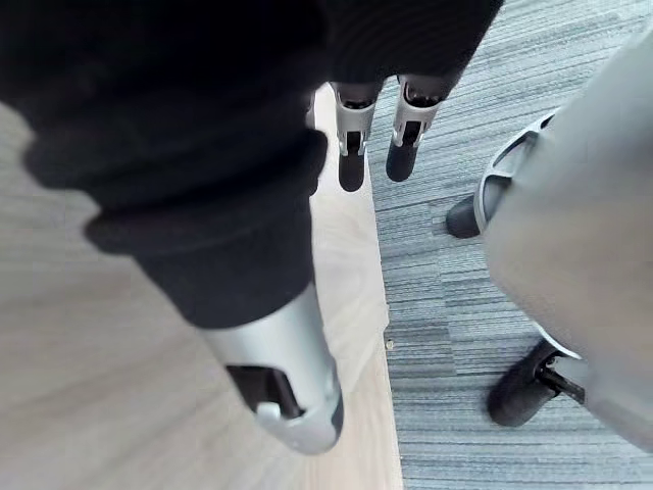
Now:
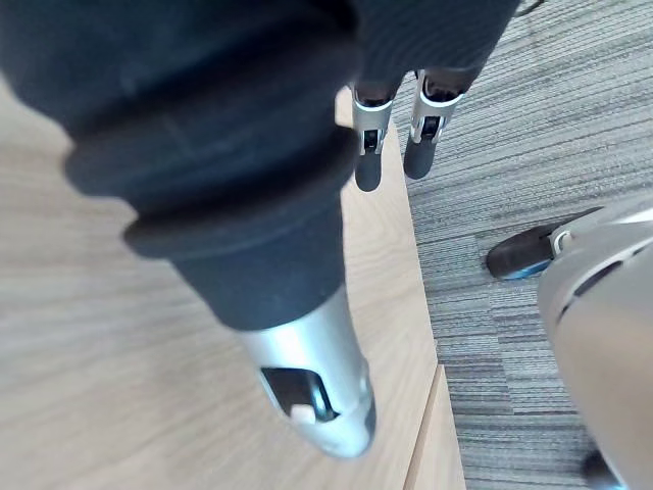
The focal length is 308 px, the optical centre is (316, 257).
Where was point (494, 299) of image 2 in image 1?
[443, 265]
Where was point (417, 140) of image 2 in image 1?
on the gripper
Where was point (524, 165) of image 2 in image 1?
[475, 138]
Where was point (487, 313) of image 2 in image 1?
[436, 278]
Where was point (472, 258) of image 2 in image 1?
[425, 226]
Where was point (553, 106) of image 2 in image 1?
[501, 84]
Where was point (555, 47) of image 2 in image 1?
[505, 31]
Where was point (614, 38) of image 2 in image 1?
[555, 26]
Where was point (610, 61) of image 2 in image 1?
[551, 47]
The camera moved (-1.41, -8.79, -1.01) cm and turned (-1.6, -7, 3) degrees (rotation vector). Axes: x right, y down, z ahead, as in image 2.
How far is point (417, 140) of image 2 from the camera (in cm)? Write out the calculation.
Same point in image 1: it moves with the camera, so can't triangulate
Estimated depth ≈ 15.1 cm
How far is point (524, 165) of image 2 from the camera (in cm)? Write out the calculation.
Same point in image 1: (475, 138)
Lens distortion: small
With the camera's turn undone = (475, 138) rotated by (1.6, 7, -3) degrees = (521, 109)
Parallax in y = 109 − 165 = -56 px
Pixels from centre = 109 − 257 = -148 px
Depth = (focal length × move down − pixels from centre × move ahead) ÷ parallax = (308 × (-8.79) − (-148) × (-1.01)) ÷ (-56) = (-2707.32 − 149.48) ÷ (-56) = -2856.8 ÷ (-56) = 51.0 cm
